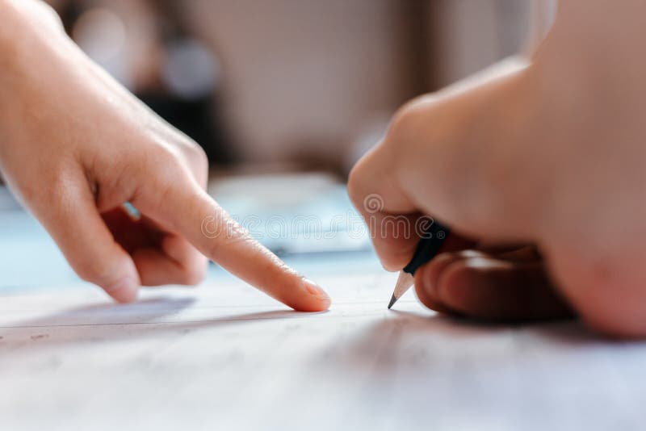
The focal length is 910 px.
* **the surface at (602, 186) → the pencil at (420, 259) length (centimetres):** 7
* **depth to the pencil at (420, 259) (centimetres):** 28
* **range to the surface at (157, 264) (centimetres):** 37
* **closer to viewer the surface at (130, 167) vs the surface at (550, 135):** surface at (550, 135)
* **distance from the surface at (130, 167) to the surface at (157, 264) (centimetres):** 6
* **distance from camera to the surface at (602, 186) (centimetres):** 21
